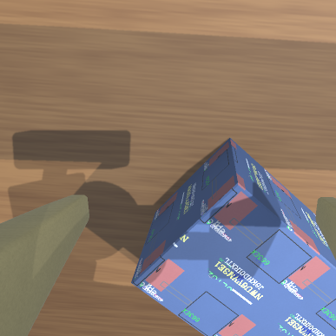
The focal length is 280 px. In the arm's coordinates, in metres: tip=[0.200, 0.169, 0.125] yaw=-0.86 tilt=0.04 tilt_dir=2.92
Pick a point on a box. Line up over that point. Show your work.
Box: at (245, 257)
Where the gripper would land: (207, 133)
Gap right in the picture ≈ 0.021 m
Gap up in the picture ≈ -0.045 m
Picture right, in the arm's axes = (cos(yaw), sin(yaw)) = (cos(-0.86), sin(-0.86)) = (0.652, -0.758)
Picture up, in the arm's axes = (-sin(yaw), cos(yaw)) = (0.758, 0.652)
Move = gap right · picture right + gap up · picture up = 0.021 · (0.652, -0.758) + (-0.045) · (0.758, 0.652) = (-0.020, -0.045) m
Goal = tip + move = (0.200, 0.169) + (-0.020, -0.045) = (0.180, 0.124) m
Length of the move = √((-0.020)² + (-0.045)²) = 0.049 m
Lined up to begin with (within 0.02 m)? 0.049 ≥ 0.02, so no
